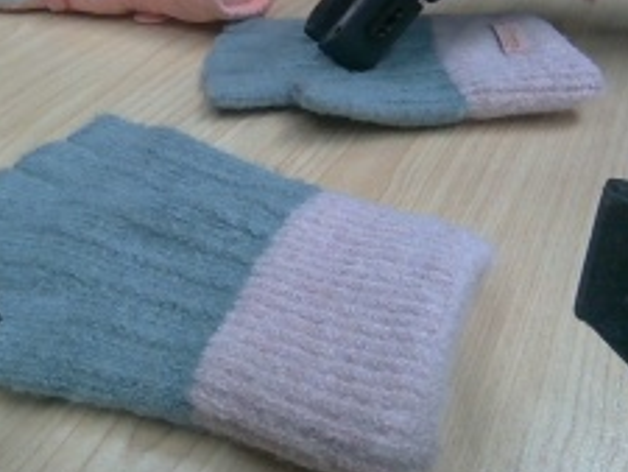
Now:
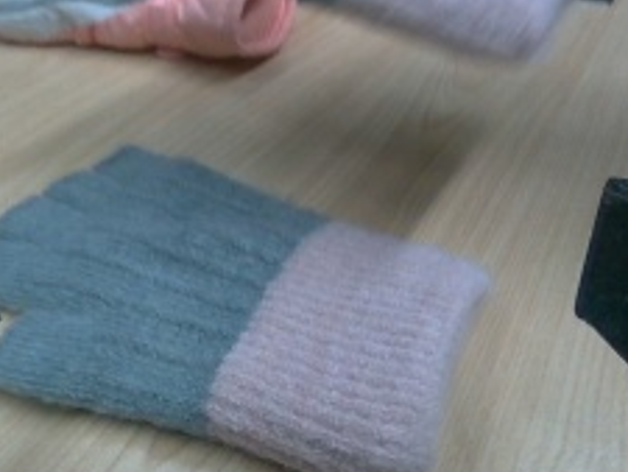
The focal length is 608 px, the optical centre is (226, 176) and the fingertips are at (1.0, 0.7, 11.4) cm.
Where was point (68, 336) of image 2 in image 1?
[40, 319]
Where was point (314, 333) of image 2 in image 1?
[306, 312]
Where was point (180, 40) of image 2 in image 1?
[159, 4]
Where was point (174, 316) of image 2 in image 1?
[155, 296]
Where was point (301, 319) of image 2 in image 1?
[292, 297]
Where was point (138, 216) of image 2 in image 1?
[115, 189]
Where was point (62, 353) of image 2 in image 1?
[34, 337]
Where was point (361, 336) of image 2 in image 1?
[357, 314]
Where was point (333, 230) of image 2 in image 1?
[325, 201]
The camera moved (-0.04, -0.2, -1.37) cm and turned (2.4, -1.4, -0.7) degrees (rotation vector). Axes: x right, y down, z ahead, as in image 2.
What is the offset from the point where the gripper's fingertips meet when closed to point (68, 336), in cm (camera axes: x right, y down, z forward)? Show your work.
Match in image 1: (40, 319)
Lens distortion: small
Without the rotation = (40, 319) rotated by (-2.4, 1.4, 0.7) degrees = (52, 343)
Disparity in x = 52 − 68 = -16 px
Pixels from centre = 52 − 226 = -174 px
Depth = (focal length × move right − pixels from centre × move ahead) ÷ disparity = (608 × (-0.04) − (-174) × (-1.37)) ÷ (-16) = (-24.32 − 238.38) ÷ (-16) = -262.7 ÷ (-16) = 16.4 cm
Right of the camera = (x − centre x) × depth ÷ focal length = (68 − 226) × 16.4 ÷ 608 = -4.3 cm
Down from the camera = (y − centre y) × depth ÷ focal length = (336 − 176) × 16.4 ÷ 608 = 4.3 cm
From the fingertips = (right, down, depth) − fingertips = (-4.3, 4.3, 16.4) − (1.0, 0.7, 11.4) = (-5.3, 3.6, 5.0) cm
Between the fingers? no
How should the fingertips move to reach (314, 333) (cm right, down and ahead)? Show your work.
Match in image 1: (306, 312)
Lens distortion: small
Without the rotation = (306, 312) rotated by (-2.4, 1.4, 0.7) degrees = (320, 341)
Disparity in y = 341 − 333 = 8 px, too small to triangulate
Depth by eye ≈ 15.7 cm
Right of the camera = (x − centre x) × depth ÷ focal length = (314 − 226) × 15.7 ÷ 608 = 2.3 cm
Down from the camera = (y − centre y) × depth ÷ focal length = (333 − 176) × 15.7 ÷ 608 = 4.1 cm
From the fingertips = (right, down, depth) − fingertips = (2.3, 4.1, 15.7) − (1.0, 0.7, 11.4) = (1.3, 3.4, 4.3) cm
Between the fingers? no
